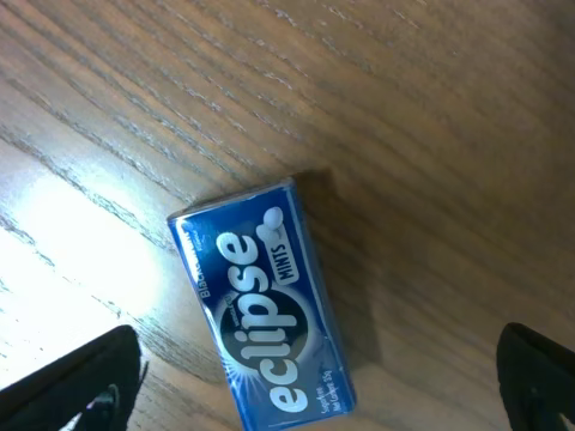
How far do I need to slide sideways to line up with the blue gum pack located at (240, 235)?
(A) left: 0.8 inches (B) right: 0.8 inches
A
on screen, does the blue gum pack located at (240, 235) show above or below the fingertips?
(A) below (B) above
B
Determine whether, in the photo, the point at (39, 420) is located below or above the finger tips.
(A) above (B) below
B
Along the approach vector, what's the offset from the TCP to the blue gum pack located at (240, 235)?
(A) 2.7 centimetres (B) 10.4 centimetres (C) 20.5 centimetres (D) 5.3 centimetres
A
